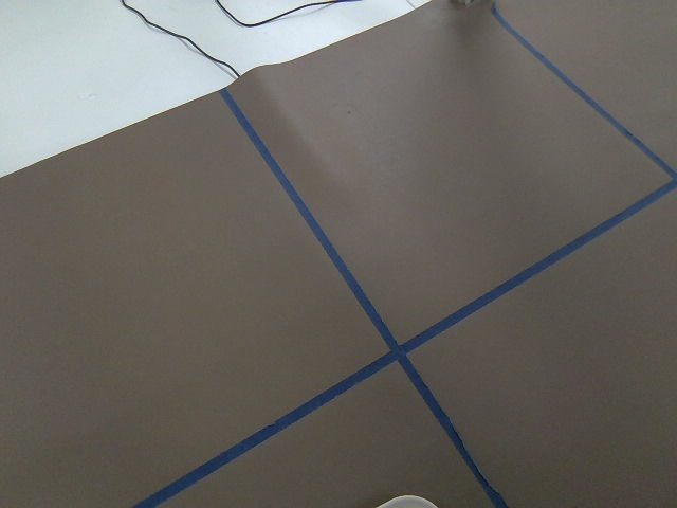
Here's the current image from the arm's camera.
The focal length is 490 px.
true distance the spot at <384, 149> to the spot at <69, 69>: 54.8 centimetres.
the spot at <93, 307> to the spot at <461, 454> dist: 37.6 centimetres.
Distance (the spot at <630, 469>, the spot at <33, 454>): 52.0 centimetres.
